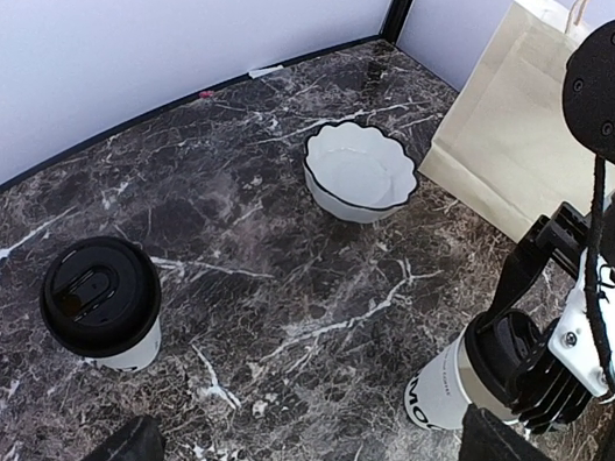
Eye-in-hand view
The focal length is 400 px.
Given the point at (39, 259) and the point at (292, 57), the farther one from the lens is the point at (292, 57).
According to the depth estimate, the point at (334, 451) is 32cm from the camera.
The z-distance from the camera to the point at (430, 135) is 58cm.
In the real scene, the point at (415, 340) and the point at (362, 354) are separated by 6cm, point to point.
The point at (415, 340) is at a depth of 39cm.
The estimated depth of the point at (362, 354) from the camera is 37cm.
